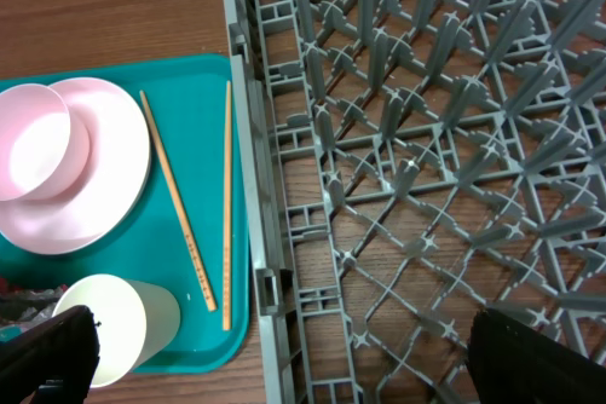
Q1. Which direction, left or right, would you tug the grey dish rack at [456, 90] to get it nearer the middle of the image? Return JSON.
A1. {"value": "left"}

Q2. Imagine wiping the image blank with a sideways stroke beginning at the right border. Does the bowl at [26, 145] vanish ahead of the centre point? Return JSON.
A2. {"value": "no"}

